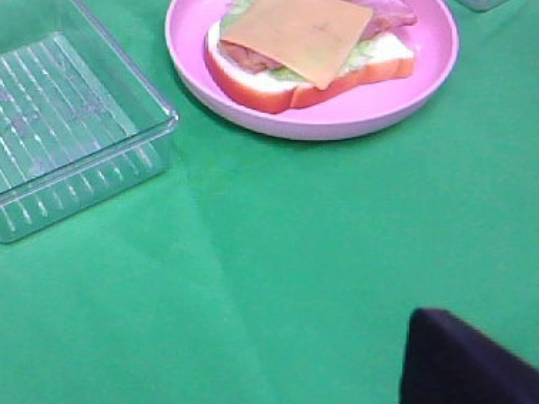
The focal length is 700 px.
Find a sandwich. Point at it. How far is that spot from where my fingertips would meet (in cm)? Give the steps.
Where the fingertips would meet: at (175, 362), depth ≈ 12.1 cm
Sandwich: at (297, 40), depth ≈ 50.6 cm
Ahead = object depth - fingertip depth = 50.6 - 12.1 = 38.5 cm
Right of the fingertips ≈ 8.8 cm
Down from the fingertips ≈ -13.0 cm
Total distance = √(ahead² + right² + down²) = √(38.5² + 8.8² + (-13.0)²) = 41.6 cm
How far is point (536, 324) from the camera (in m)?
0.39
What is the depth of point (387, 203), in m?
0.45
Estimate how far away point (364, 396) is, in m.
0.37
